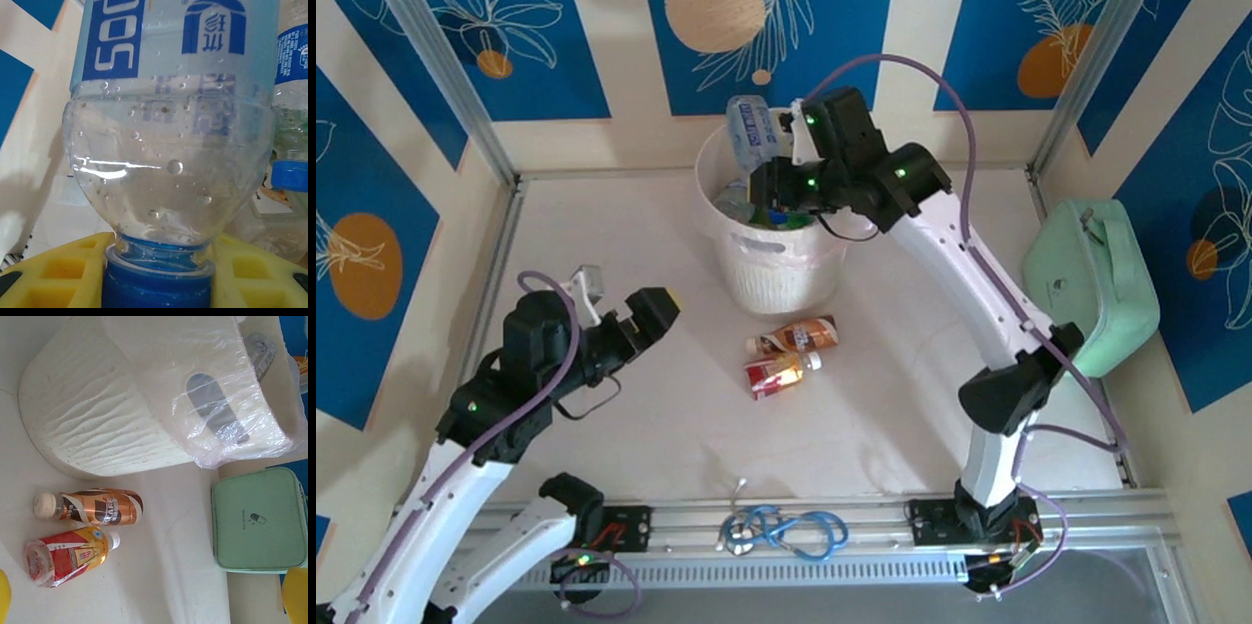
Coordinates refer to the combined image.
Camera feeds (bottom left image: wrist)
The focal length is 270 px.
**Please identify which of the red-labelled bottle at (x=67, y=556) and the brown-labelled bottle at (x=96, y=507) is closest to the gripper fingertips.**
the red-labelled bottle

